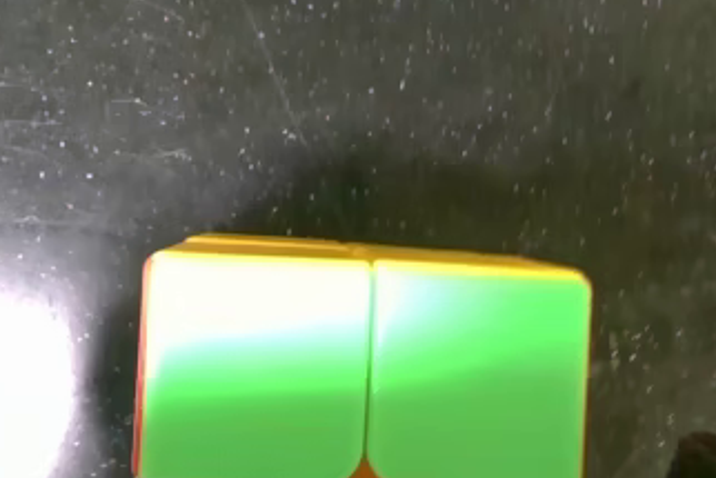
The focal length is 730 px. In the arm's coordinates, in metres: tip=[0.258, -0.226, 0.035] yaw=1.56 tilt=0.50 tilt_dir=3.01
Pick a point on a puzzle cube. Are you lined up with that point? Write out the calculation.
Puzzle cube: pixel (361, 443)
Where the gripper would land: (323, 439)
Error right in the picture ≈ 0.002 m
Error up in the picture ≈ 0.006 m
Picture right, in the arm's axes = (cos(yaw), sin(yaw)) = (cos(1.56), sin(1.56)) = (0.011, 1.000)
Picture up, in the arm's axes = (-sin(yaw), cos(yaw)) = (-1.000, 0.011)
Move = error right * picture right + error up * picture up = 0.002 * (0.011, 1.000) + 0.006 * (-1.000, 0.011) = (-0.006, 0.002) m
New position = tip + move = (0.258, -0.226) + (-0.006, 0.002) = (0.252, -0.224) m
Distance to move = sqrt((-0.006)^2 + 0.002^2) = 0.006 m
Lined up (within 0.02 m)? 0.006 < 0.02, so yes
